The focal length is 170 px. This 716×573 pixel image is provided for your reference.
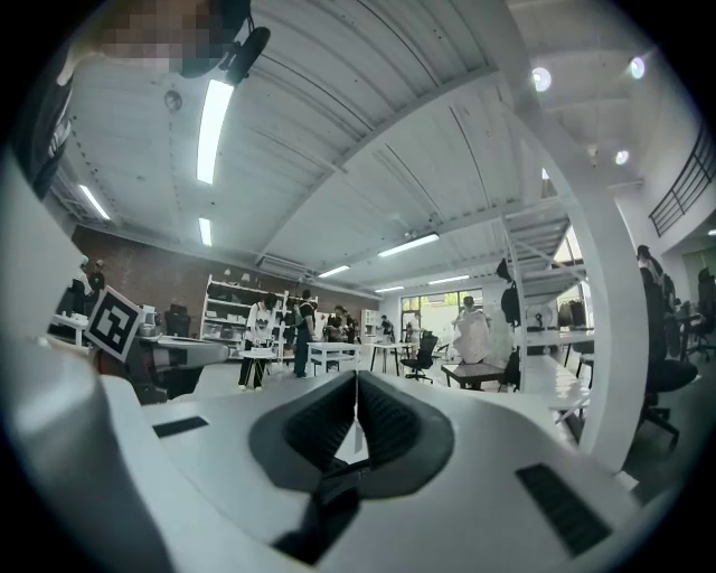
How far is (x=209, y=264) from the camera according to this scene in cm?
349.4

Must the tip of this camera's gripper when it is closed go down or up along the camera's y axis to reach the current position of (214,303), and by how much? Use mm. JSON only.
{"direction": "down", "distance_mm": 307}

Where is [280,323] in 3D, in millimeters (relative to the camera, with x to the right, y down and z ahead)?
(-2175, 954, 4284)

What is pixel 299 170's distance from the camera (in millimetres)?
1800

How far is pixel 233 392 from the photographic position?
76.91 inches

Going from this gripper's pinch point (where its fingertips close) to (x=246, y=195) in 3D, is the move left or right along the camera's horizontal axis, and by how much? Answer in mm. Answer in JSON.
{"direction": "left", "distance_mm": 1752}

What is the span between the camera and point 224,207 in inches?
90.63

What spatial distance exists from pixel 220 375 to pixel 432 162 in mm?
4712

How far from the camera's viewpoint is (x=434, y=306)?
16.840 ft

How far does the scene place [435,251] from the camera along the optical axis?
3764mm

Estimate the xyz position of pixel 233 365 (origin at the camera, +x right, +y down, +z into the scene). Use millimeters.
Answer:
(-2936, 1769, 3163)

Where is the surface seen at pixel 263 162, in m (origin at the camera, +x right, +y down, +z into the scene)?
(-1.190, -1.553, 1.620)

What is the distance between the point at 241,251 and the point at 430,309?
575.9cm

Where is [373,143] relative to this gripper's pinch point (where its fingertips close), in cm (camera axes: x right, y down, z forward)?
(12.6, -140.2, 117.2)

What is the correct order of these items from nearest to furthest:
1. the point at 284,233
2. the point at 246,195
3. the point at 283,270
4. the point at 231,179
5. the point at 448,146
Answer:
the point at 448,146
the point at 231,179
the point at 246,195
the point at 284,233
the point at 283,270

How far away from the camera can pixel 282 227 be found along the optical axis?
8.806 feet

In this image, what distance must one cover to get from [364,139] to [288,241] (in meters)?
2.75

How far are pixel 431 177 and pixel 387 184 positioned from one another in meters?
0.57

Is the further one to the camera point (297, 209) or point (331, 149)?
point (297, 209)

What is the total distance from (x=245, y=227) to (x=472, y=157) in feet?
12.95

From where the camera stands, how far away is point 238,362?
11.427ft

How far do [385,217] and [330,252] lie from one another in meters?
1.81

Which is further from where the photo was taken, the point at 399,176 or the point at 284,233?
the point at 284,233

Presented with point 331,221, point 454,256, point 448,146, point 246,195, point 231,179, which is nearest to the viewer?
point 448,146

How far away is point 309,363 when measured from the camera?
2.92 meters

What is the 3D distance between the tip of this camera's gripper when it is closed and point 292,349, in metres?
5.13

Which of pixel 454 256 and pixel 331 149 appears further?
pixel 454 256
